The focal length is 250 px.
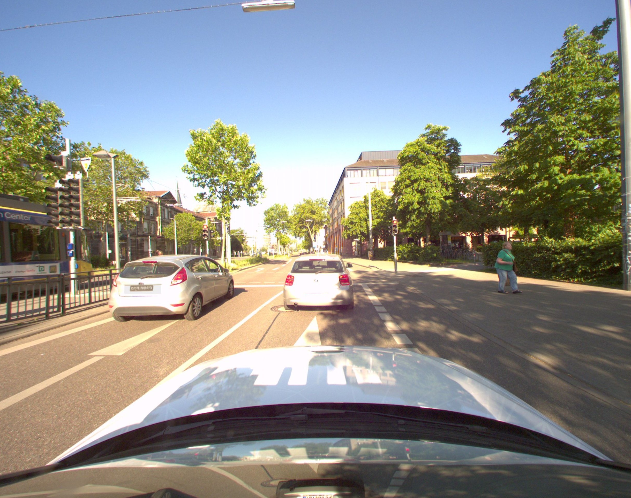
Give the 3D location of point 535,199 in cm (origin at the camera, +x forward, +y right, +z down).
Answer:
(1067, 951, -213)

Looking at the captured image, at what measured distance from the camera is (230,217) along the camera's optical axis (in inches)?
834

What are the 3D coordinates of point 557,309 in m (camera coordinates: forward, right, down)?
(5.43, 5.35, 1.32)

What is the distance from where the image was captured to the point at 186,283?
5.41 m

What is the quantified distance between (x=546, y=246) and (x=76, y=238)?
1787 cm

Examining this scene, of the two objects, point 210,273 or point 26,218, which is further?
point 26,218

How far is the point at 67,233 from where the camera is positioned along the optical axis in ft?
33.8

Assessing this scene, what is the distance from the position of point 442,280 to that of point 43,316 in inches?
511

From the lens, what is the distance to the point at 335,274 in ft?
19.3

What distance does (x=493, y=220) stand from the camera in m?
28.3

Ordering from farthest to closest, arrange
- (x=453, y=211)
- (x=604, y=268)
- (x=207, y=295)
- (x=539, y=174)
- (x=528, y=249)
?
1. (x=453, y=211)
2. (x=528, y=249)
3. (x=539, y=174)
4. (x=604, y=268)
5. (x=207, y=295)

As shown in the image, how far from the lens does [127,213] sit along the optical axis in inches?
1430

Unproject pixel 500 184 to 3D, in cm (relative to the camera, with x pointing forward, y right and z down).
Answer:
(1196, 893, -308)

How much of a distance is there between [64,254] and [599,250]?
19.8 metres

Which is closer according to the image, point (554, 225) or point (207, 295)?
point (207, 295)

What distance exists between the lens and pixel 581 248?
8902 millimetres

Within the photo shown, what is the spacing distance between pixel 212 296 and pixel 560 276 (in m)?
12.4

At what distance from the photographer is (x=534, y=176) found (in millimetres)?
9831

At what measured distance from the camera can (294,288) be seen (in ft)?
19.3

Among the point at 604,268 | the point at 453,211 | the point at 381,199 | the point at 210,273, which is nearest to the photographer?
the point at 210,273

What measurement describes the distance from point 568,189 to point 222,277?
44.1ft

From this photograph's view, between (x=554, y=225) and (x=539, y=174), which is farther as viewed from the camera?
(x=554, y=225)

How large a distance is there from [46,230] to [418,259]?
23692 mm
